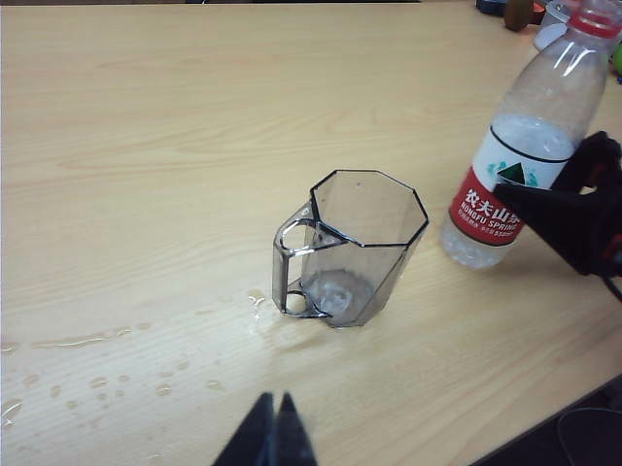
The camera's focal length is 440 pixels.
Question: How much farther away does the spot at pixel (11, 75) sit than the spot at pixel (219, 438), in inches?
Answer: ~10.7 inches

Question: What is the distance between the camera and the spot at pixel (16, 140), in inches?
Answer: ~18.1 inches

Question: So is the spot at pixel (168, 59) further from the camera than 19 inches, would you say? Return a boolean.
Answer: true

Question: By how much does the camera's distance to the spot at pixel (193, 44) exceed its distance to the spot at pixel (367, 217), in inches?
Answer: ~13.7 inches

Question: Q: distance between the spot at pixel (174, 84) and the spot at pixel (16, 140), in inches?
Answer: ~8.2 inches

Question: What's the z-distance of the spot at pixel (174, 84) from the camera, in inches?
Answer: ~23.4 inches

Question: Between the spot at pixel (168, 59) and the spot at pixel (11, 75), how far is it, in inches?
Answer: ~7.8 inches

